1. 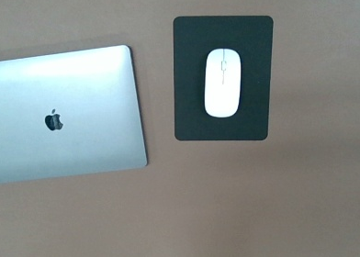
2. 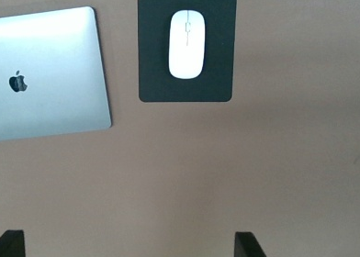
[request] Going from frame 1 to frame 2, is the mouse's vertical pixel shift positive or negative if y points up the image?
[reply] positive
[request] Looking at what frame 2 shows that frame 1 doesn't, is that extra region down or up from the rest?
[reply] down
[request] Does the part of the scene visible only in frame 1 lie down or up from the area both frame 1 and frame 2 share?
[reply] up
